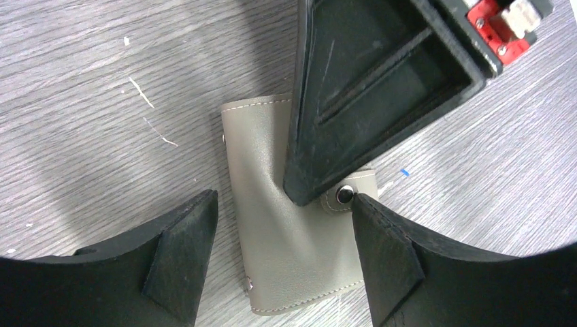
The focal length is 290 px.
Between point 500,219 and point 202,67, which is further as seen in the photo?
point 500,219

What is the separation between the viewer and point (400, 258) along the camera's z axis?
8.6cm

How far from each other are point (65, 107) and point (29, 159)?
0.085ft

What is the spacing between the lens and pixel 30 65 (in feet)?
0.41

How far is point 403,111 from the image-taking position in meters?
0.11

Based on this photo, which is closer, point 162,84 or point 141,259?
point 141,259

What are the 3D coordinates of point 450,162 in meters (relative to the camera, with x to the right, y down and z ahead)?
(0.119, -0.002, 0.215)

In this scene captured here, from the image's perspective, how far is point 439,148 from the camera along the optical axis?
21.2cm

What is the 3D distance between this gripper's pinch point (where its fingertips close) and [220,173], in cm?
3.6

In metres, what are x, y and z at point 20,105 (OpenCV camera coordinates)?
(-0.113, -0.025, 0.123)

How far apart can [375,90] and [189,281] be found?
3.89 inches

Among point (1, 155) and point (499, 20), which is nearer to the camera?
point (499, 20)

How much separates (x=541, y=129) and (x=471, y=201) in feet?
0.36

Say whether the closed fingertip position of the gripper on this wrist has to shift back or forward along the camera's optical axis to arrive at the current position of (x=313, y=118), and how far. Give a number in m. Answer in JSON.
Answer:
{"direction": "back", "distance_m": 0.034}

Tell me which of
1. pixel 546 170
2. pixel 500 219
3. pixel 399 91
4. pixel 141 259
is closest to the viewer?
pixel 141 259

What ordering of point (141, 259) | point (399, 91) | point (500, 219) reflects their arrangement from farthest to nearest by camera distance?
point (500, 219) > point (399, 91) > point (141, 259)

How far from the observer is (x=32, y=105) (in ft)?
0.41

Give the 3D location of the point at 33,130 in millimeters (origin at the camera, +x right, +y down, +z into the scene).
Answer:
(-109, -15, 124)

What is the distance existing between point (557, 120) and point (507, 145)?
0.252 feet

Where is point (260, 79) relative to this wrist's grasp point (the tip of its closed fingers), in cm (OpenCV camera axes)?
(-1.3, -6.5, 1.3)

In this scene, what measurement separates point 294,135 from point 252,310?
102 mm

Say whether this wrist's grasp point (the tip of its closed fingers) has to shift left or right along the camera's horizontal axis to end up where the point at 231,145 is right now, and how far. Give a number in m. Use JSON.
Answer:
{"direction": "left", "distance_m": 0.025}

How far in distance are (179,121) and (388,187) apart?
0.443ft

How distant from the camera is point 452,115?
8.55 inches

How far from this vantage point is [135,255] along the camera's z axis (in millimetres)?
73

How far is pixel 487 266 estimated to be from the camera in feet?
0.16

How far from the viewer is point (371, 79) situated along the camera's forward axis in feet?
0.34
